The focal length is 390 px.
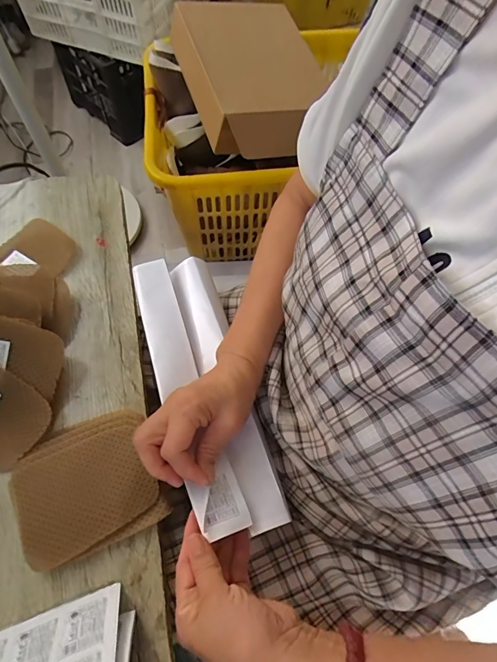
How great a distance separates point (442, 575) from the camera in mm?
364

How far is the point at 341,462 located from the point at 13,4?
7.323 ft

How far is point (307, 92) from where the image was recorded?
1.151 metres

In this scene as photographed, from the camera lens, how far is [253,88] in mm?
1073

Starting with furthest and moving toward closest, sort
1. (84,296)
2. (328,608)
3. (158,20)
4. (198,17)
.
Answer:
(158,20) > (198,17) > (84,296) > (328,608)

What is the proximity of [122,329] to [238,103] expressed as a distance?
0.895 metres

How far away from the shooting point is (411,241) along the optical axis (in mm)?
212

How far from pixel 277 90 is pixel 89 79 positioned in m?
0.735

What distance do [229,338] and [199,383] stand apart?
0.065 metres

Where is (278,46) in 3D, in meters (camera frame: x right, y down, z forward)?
(0.078, -0.752, 1.017)

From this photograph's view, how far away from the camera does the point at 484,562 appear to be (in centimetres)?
20.4

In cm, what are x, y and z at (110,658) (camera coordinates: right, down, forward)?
(-10.1, 24.1, 28.4)

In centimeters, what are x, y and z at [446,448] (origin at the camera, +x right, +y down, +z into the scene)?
(10.6, 6.3, 20.6)

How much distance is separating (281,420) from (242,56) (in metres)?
1.010

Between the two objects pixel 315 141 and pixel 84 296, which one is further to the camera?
pixel 84 296

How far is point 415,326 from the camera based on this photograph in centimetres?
20.0

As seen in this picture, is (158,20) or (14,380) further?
(158,20)

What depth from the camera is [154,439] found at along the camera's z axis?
0.325 m

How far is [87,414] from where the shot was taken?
409mm

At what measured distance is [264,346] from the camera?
386mm

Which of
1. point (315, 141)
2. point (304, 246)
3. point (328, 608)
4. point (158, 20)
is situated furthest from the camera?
point (158, 20)

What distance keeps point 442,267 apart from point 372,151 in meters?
0.088

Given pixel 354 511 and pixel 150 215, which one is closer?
pixel 354 511
